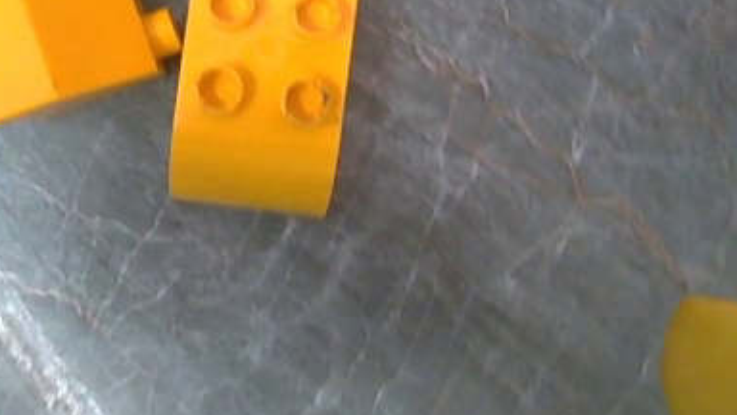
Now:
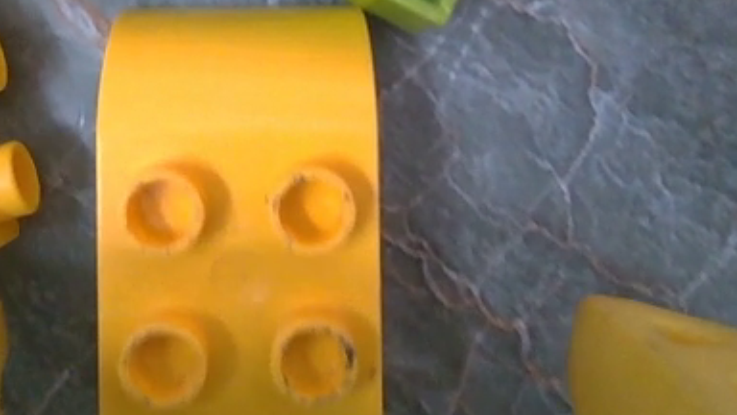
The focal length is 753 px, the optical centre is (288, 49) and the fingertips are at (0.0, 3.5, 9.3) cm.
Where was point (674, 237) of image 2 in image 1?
[572, 14]
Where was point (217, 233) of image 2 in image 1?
[259, 20]
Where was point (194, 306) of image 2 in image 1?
[240, 60]
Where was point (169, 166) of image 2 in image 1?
out of view
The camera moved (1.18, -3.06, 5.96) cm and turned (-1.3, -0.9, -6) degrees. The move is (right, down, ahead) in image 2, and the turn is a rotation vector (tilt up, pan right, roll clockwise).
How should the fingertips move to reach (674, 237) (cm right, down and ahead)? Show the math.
Same point in image 1: (572, 14)
Lens distortion: small
Corrected for the turn = (572, 14) rotated by (1.3, 0.9, 6) degrees = (589, 27)
Shift in y = 27 − 237 = -210 px
Pixels from centre = 27 − 49 = -22 px
Depth = (focal length × move down − pixels from centre × move ahead) ÷ shift = (753 × (-3.06) − (-22) × 5.96) ÷ (-210) = (-2304.18 − (-131.12)) ÷ (-210) = -2173.06 ÷ (-210) = 10.3 cm
Right of the camera = (x − centre x) × depth ÷ focal length = (674 − 288) × 10.3 ÷ 753 = 5.3 cm
Down from the camera = (y − centre y) × depth ÷ focal length = (237 − 49) × 10.3 ÷ 753 = 2.6 cm
Offset = (right, down, depth) − fingertips = (5.3, 2.6, 10.3) − (0.0, 3.5, 9.3) = (5.3, -0.9, 1.0) cm
Between the fingers? no
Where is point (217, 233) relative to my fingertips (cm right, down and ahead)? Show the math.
Same point in image 1: (259, 20)
Lens distortion: small
Corrected for the turn = (259, 20) rotated by (1.3, 0.9, 6) degrees = (275, 1)
Shift in y = 1 − 233 = -232 px
Pixels from centre = 1 − 49 = -48 px
Depth = (focal length × move down − pixels from centre × move ahead) ÷ shift = (753 × (-3.06) − (-48) × 5.96) ÷ (-232) = (-2304.18 − (-286.08)) ÷ (-232) = -2018.1 ÷ (-232) = 8.7 cm
Right of the camera = (x − centre x) × depth ÷ focal length = (217 − 288) × 8.7 ÷ 753 = -0.8 cm
Down from the camera = (y − centre y) × depth ÷ focal length = (233 − 49) × 8.7 ÷ 753 = 2.1 cm
Offset = (right, down, depth) − fingertips = (-0.8, 2.1, 8.7) − (0.0, 3.5, 9.3) = (-0.8, -1.4, -0.6) cm
Between the fingers? maybe
